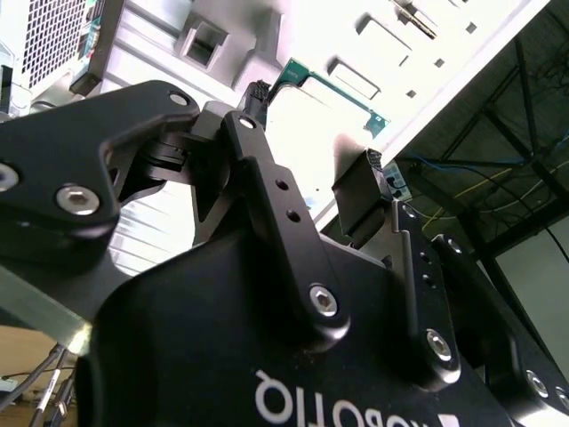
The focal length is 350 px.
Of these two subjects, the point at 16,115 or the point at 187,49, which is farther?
the point at 187,49

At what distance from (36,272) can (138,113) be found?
0.05 metres

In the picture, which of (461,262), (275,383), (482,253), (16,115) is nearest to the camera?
(275,383)

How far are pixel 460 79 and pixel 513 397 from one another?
36.7 centimetres

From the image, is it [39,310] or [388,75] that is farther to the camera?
[388,75]

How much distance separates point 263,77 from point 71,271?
0.636 feet

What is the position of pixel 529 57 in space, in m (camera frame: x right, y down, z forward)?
(0.801, -0.502, 1.129)

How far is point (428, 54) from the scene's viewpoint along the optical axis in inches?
14.12

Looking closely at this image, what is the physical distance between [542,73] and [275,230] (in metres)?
1.47

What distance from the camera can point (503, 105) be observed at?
1228mm

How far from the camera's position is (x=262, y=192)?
0.09 metres

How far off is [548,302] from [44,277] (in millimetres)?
1474

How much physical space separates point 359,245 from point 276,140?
0.06 meters

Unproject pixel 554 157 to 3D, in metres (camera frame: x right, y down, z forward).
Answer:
(1.087, -0.217, 1.391)

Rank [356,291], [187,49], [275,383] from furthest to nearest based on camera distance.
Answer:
[187,49]
[356,291]
[275,383]

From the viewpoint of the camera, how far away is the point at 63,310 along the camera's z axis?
5.9cm

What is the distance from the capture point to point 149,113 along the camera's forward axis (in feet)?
0.31

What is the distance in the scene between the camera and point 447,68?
0.37 m

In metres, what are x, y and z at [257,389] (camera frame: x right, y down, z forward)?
(-0.004, 0.029, 0.058)

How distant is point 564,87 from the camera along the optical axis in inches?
47.17

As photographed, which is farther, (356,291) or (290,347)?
(356,291)

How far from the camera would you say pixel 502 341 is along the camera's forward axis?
0.10m

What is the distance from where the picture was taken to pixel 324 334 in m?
0.07
